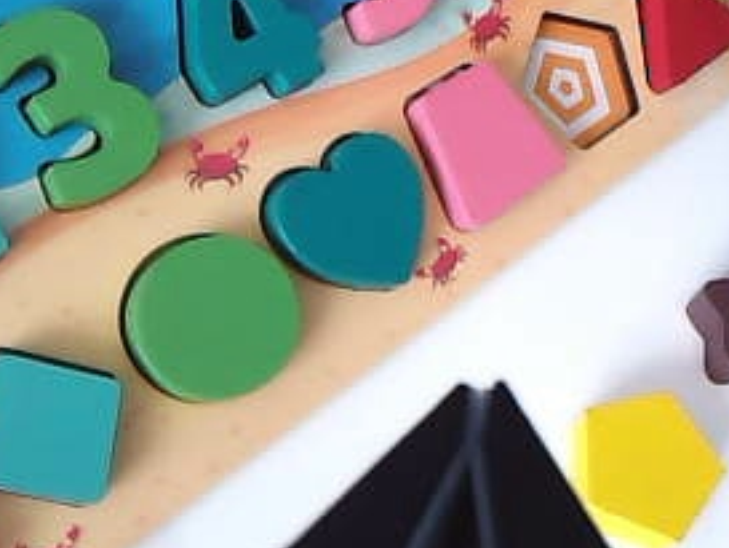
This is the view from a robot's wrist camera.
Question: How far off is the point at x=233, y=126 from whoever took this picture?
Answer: Maybe 26.3 cm.

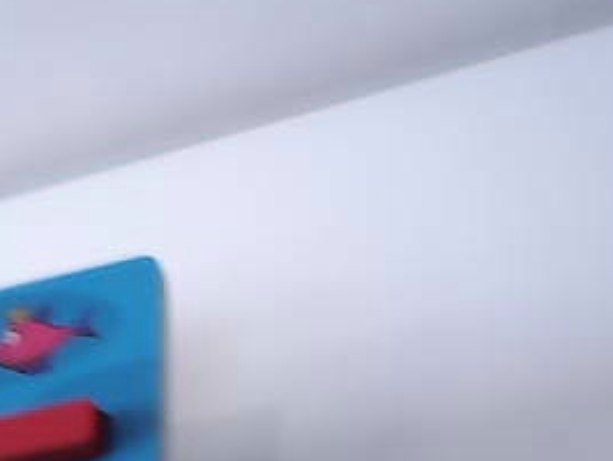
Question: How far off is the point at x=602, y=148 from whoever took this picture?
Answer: Maybe 43.1 cm.

